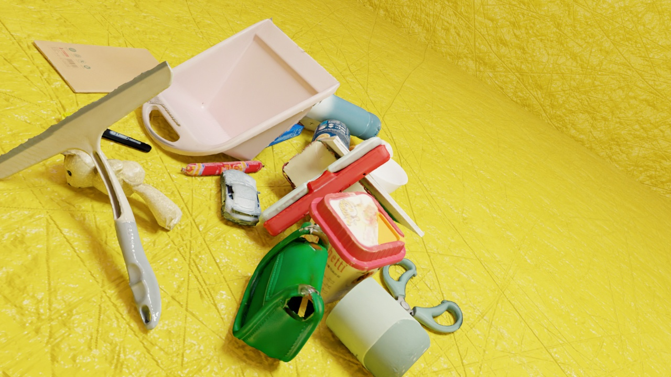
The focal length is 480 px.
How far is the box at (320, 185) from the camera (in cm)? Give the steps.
Opposite edges: (264, 227), (385, 144)
True size ≈ 20.6 cm
Size in pixels = √((385 − 264)² + (227 − 144)²) = 147 px
Distance = focal length × true size / size in pixels = 480 × 20.6 / 147 = 67.3 cm
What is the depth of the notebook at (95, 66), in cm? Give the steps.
Opposite edges: (41, 53), (158, 62)
True size ≈ 20.6 cm
Size in pixels = √((158 − 41)² + (62 − 53)²) = 117 px
Distance = focal length × true size / size in pixels = 480 × 20.6 / 117 = 84.5 cm
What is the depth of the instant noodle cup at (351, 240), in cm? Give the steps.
Opposite edges: (326, 194), (341, 298)
True size ≈ 13.8 cm
Size in pixels = √((341 − 326)² + (298 − 194)²) = 105 px
Distance = focal length × true size / size in pixels = 480 × 13.8 / 105 = 63.1 cm
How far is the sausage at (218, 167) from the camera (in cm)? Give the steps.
Opposite edges: (181, 170), (263, 166)
True size ≈ 12.8 cm
Size in pixels = √((263 − 181)² + (170 − 166)²) = 82 px
Distance = focal length × true size / size in pixels = 480 × 12.8 / 82 = 74.9 cm
